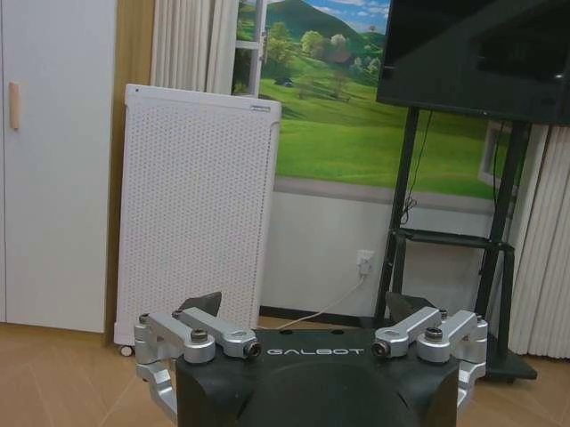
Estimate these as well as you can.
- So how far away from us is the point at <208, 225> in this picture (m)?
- approximately 1.326 metres
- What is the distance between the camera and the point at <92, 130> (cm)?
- approximately 129.9 centimetres
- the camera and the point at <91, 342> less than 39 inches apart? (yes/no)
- no
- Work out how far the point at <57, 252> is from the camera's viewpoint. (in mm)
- approximately 1380 millimetres
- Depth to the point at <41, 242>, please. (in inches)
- approximately 54.1 inches
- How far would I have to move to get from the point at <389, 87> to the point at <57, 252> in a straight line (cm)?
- approximately 151.7 centimetres
